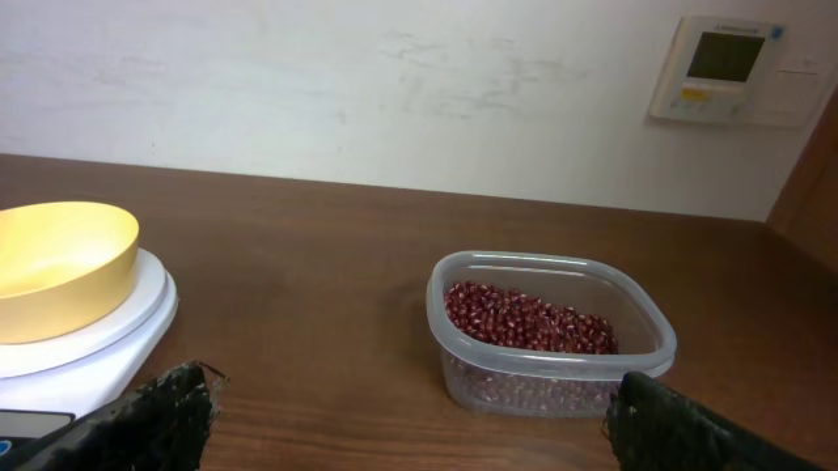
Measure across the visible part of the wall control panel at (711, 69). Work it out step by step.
Actual span ≈ 13.6 cm
Edges: (665, 64), (768, 76)
Span in pixels = sqrt((768 - 665)^2 + (76 - 64)^2) = 104 px
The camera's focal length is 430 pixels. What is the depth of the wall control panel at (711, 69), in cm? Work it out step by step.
Depth = focal length * actual span / span in pixels = 430 * 13.6 / 104 = 56.2 cm
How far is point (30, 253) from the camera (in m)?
0.32
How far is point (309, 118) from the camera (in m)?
0.58
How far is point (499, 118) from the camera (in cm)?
57.9
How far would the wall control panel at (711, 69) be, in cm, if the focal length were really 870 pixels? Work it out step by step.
Depth = focal length * actual span / span in pixels = 870 * 13.6 / 104 = 113.8 cm
